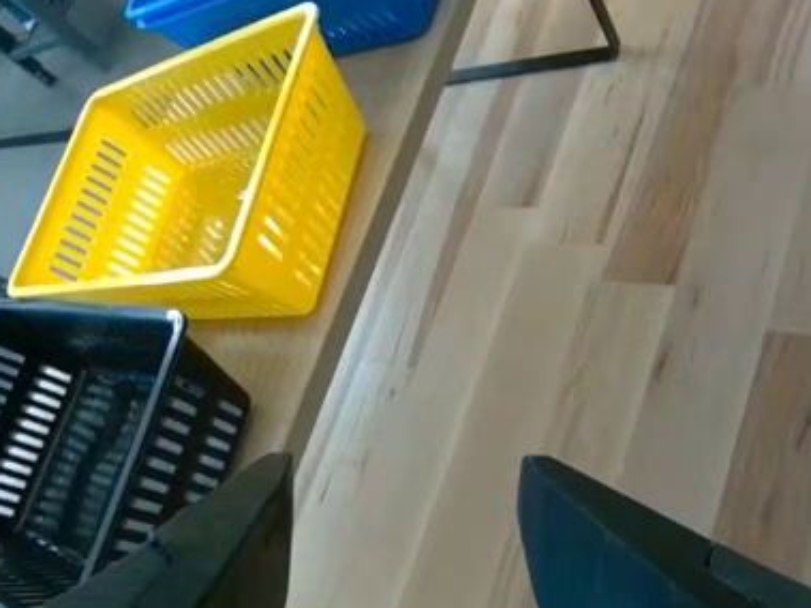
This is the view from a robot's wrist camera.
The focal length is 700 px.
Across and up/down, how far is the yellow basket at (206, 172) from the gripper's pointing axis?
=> Left 9.1 cm; up 2.8 cm.
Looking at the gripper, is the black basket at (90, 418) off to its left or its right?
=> Left.
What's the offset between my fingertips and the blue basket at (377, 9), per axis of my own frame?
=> Left 0.2 cm; up 9.9 cm; forward 23.1 cm.
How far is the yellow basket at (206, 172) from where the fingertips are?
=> 30.0 cm.
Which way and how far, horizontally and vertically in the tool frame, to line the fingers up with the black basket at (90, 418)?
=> Left 14.6 cm; down 8.9 cm.
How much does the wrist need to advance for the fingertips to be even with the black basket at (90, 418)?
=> 22.5 cm.
